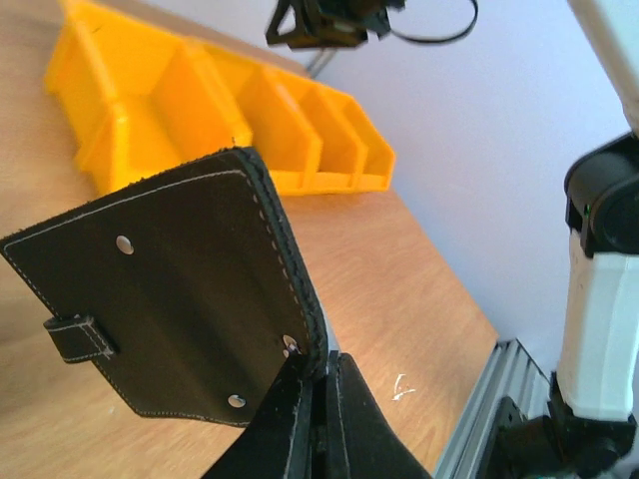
| closer to viewer the spot at pixel <337, 143> vs the spot at pixel <96, 209> | The spot at pixel <96, 209> |
| closer to viewer the spot at pixel <433, 251> vs the spot at pixel <431, 338> | The spot at pixel <431, 338> |
| closer to viewer the spot at pixel <335, 79> vs the spot at pixel <510, 65> | The spot at pixel <510, 65> |
| measured depth of the spot at pixel <340, 415> | 64 mm |
| distance between the spot at pixel <510, 65> and the spot at pixel <96, 209> | 774 mm |
| direct distance the spot at pixel <433, 251>–the spot at pixel <337, 143> | 297 mm |
| 3D distance between the spot at pixel <340, 415> and the spot at pixel <335, 79> | 900 mm |
